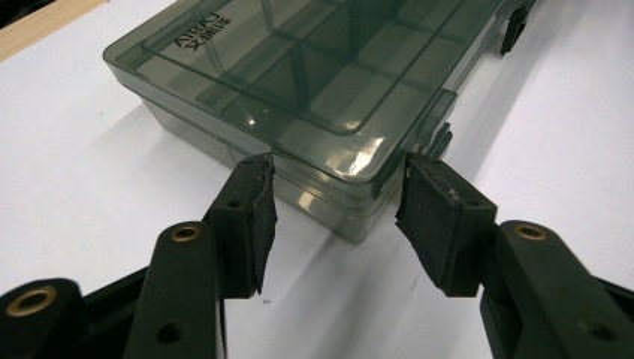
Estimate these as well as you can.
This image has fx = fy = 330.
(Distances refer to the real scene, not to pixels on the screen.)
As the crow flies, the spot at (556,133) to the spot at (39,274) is 24 centimetres.
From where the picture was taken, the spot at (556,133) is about 15 centimetres away.
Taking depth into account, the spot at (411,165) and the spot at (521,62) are 14 centimetres apart.
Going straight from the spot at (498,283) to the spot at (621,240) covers 10 centimetres.
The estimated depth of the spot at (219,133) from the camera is 11 centimetres.
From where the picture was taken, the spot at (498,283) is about 7 centimetres away.
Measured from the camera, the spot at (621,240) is 13 centimetres away.
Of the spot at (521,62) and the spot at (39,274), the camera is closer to the spot at (39,274).
